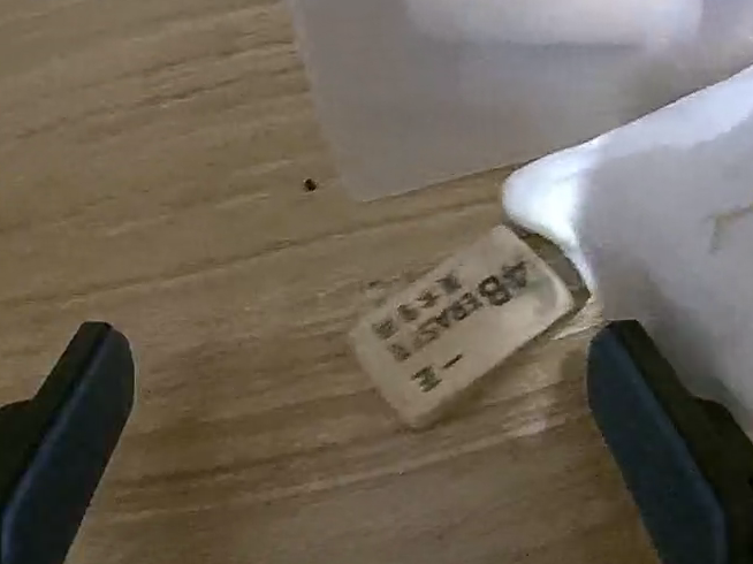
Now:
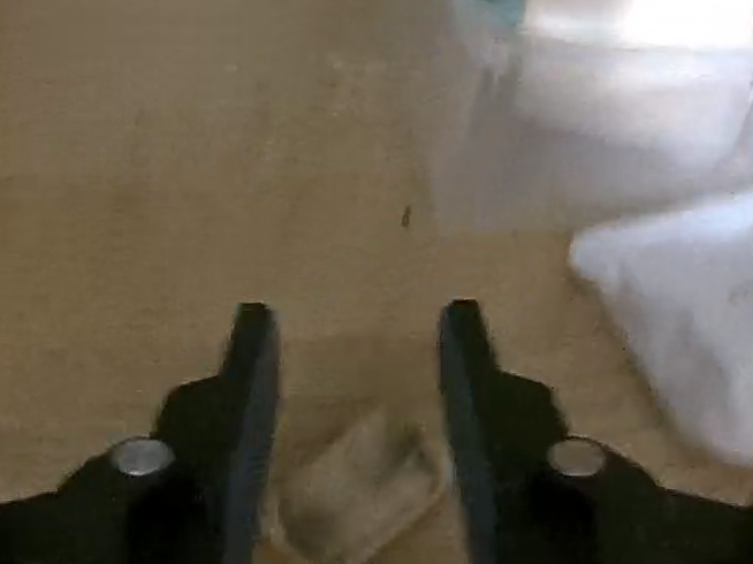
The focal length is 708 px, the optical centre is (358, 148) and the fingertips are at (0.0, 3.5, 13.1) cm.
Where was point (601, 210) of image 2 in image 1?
[546, 134]
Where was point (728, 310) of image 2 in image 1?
[727, 235]
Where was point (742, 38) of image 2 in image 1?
out of view
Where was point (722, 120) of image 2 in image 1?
out of view
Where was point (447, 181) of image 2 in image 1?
[337, 133]
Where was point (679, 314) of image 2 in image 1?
[661, 251]
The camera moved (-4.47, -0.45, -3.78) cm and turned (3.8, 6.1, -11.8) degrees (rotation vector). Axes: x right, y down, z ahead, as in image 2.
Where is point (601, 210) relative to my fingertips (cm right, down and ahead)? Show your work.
Match in image 1: (546, 134)
Lens distortion: small
Without the rotation = (546, 134) rotated by (-3.8, -6.1, 11.8) degrees = (462, 211)
Shift in x = 462 - 601 = -139 px
Pixels from centre = 462 - 358 = 104 px
Depth = (focal length * move right - pixels from centre * move ahead) / shift = (708 * (-4.47) - 104 * (-3.78)) / (-139) = (-3164.76 - (-393.12)) / (-139) = -2771.64 / (-139) = 19.9 cm
Right of the camera ≈ 7.1 cm
Down from the camera ≈ 1.8 cm
From the fingertips = (right, down, depth) - fingertips = (7.1, 1.8, 19.9) - (0.0, 3.5, 13.1) = (7.1, -1.7, 6.8) cm
Between the fingers? no
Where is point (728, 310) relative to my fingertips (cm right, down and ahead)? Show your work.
Match in image 1: (727, 235)
Lens distortion: too large to triangulate
Depth by eye ≈ 14.6 cm
Right of the camera ≈ 8.6 cm
Down from the camera ≈ 3.8 cm
From the fingertips = (right, down, depth) - fingertips = (8.6, 3.8, 14.6) - (0.0, 3.5, 13.1) = (8.6, 0.3, 1.5) cm
Between the fingers? no
